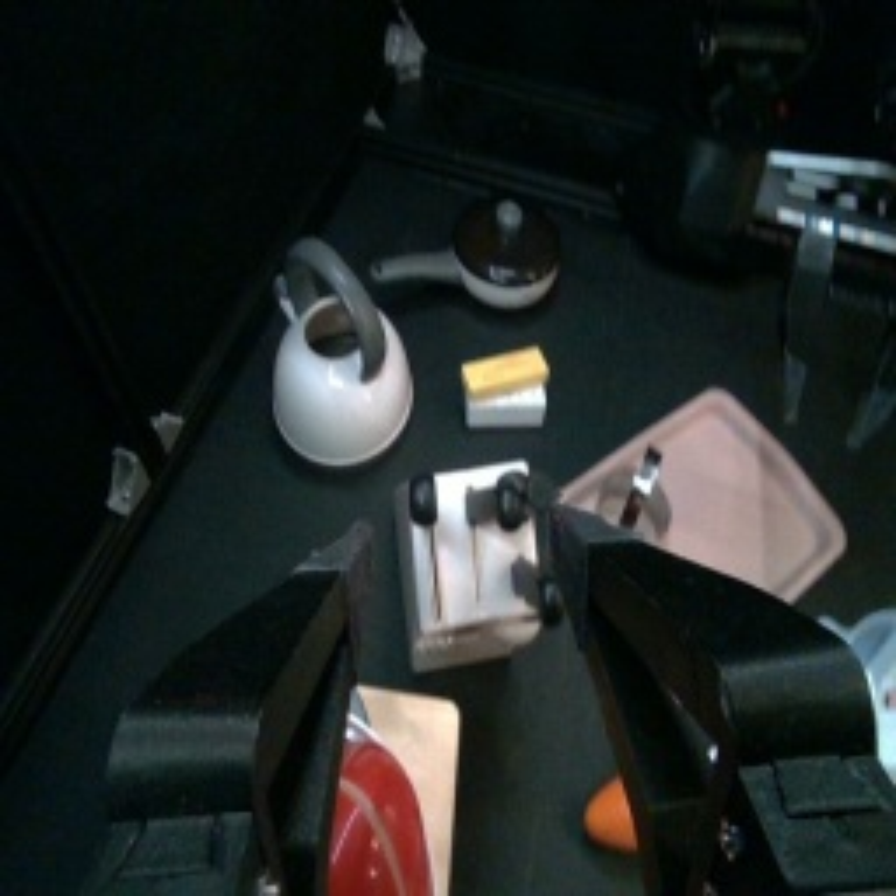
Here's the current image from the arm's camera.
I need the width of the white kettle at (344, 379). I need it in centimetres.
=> 10 cm
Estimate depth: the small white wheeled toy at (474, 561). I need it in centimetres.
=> 30 cm
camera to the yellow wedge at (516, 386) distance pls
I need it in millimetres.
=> 478 mm
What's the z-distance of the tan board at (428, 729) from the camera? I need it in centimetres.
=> 26 cm
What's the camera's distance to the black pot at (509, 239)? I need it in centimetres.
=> 54 cm
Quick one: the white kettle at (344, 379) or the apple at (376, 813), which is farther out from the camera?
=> The white kettle
